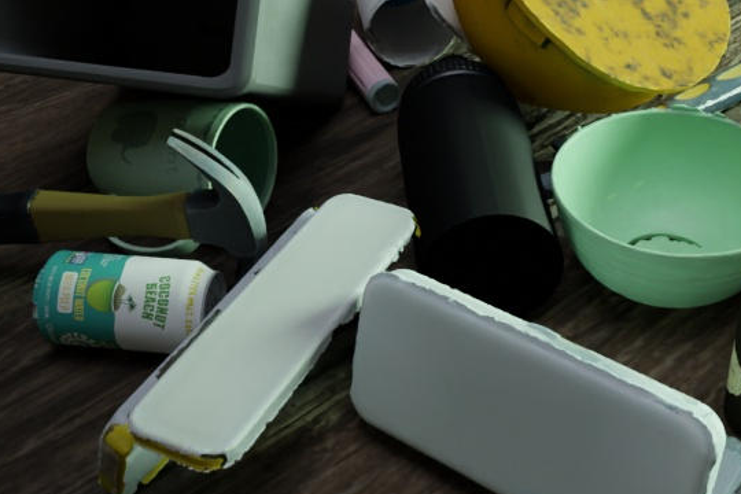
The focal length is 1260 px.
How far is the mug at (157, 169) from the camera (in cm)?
82.1
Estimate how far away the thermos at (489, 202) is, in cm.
81.1
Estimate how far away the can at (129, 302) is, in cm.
73.4
